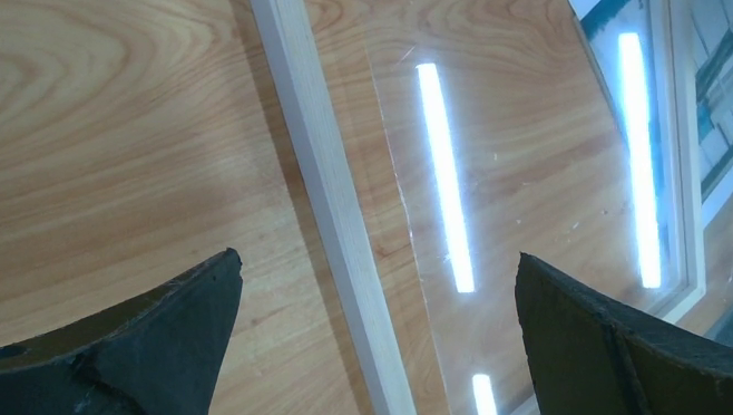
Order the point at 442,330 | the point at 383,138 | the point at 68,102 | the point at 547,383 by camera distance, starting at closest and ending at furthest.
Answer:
the point at 547,383, the point at 68,102, the point at 383,138, the point at 442,330

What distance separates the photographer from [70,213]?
17.9 centimetres

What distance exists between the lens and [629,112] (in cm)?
38.6

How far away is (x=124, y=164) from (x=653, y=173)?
42.3cm

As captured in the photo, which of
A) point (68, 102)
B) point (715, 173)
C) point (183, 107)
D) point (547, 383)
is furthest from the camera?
point (715, 173)

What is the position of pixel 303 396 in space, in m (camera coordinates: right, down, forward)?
(-0.032, 0.095, 0.244)

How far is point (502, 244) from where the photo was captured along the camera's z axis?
321mm

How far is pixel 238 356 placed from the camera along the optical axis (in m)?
0.222

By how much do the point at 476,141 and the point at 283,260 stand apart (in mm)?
143

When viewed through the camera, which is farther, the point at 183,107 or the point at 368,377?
the point at 368,377

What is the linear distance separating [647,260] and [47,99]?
46.8cm

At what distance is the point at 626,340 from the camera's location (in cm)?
8.3

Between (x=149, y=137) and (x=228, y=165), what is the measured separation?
3.3 cm

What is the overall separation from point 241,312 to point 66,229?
7.9cm

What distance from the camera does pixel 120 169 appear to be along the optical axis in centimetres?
18.7

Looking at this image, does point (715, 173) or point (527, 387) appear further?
point (715, 173)

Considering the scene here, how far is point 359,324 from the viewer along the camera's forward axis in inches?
9.35

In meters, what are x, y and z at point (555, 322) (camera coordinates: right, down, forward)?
(0.046, 0.028, 0.114)

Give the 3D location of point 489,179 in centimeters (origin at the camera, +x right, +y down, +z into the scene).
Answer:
(7.9, -1.8, 30.7)

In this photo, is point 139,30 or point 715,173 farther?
point 715,173

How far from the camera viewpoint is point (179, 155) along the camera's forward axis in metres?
0.199

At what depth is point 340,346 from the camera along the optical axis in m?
0.254

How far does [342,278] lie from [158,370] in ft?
0.473
